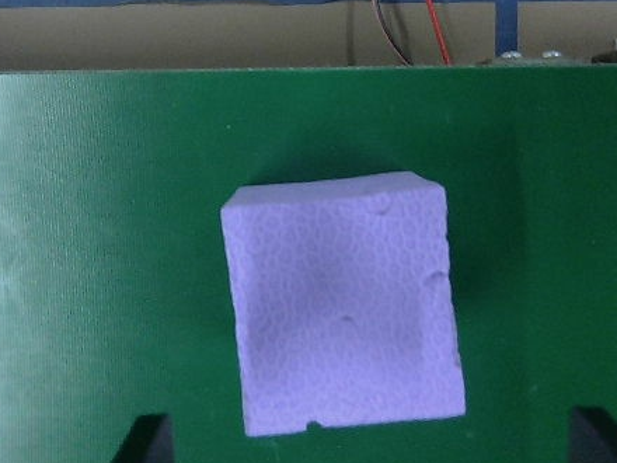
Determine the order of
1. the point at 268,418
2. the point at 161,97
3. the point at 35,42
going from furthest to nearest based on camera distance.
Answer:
the point at 35,42, the point at 161,97, the point at 268,418

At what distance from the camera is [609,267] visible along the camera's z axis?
228 millimetres

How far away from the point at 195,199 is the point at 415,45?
13.0 centimetres

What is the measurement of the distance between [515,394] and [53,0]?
24.9cm

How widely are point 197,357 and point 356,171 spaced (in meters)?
0.09

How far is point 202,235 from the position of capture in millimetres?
224

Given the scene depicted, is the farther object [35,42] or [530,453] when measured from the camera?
[35,42]

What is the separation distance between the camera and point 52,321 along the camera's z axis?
0.744 feet

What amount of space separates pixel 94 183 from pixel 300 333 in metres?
0.09

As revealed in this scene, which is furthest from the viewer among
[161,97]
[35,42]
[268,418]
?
[35,42]

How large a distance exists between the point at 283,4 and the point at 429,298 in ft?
0.53

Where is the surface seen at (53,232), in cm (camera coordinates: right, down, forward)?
(-8.7, 0.0, 22.3)

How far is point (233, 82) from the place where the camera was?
0.22 m

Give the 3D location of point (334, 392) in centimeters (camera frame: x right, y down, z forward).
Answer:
(0.7, 4.5, 18.5)

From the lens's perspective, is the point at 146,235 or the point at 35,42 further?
the point at 35,42

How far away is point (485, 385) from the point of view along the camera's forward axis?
232 millimetres

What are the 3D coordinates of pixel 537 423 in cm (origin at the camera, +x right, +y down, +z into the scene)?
(8.2, 6.8, 23.4)

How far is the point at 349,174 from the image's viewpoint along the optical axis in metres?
0.22

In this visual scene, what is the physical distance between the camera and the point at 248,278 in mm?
182

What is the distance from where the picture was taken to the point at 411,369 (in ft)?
0.61

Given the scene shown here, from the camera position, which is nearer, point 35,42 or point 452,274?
point 452,274

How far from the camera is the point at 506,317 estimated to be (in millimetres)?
230

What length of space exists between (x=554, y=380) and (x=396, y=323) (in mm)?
84
